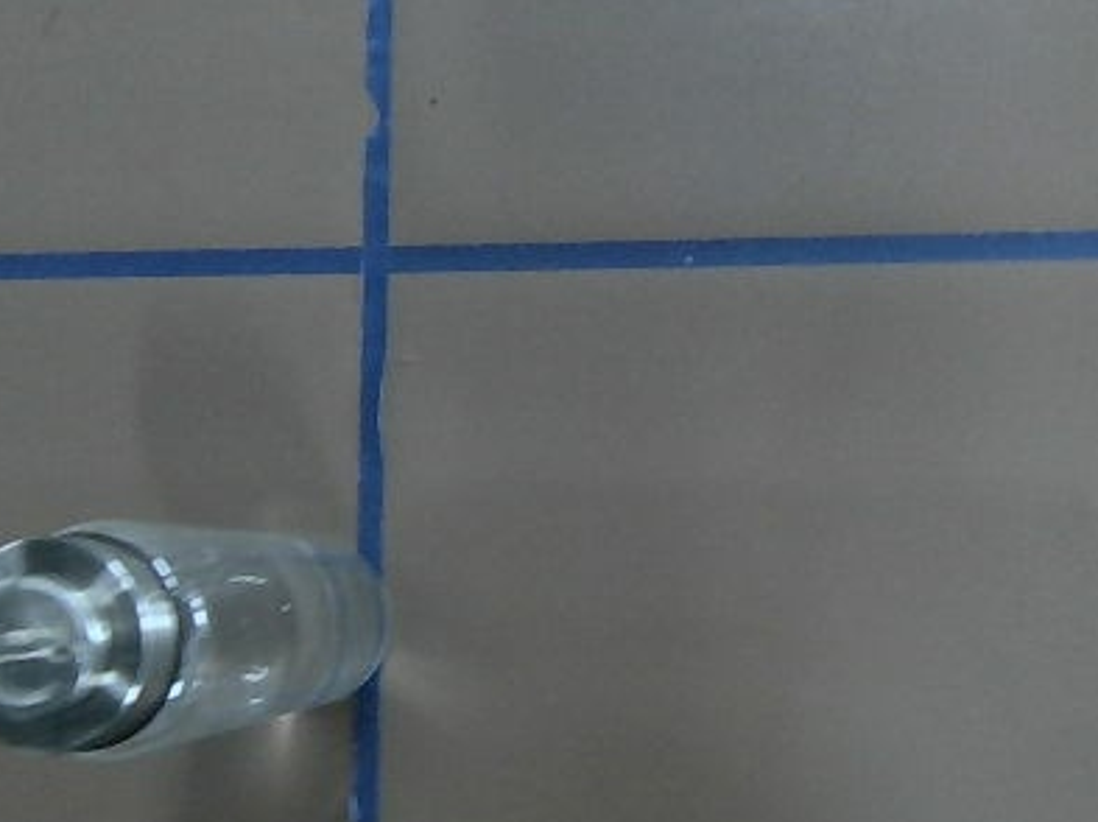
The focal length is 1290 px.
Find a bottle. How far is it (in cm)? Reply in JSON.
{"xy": [101, 638], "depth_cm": 29.4}
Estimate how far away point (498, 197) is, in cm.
46.4
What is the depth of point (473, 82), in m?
0.468
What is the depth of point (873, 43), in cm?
45.2
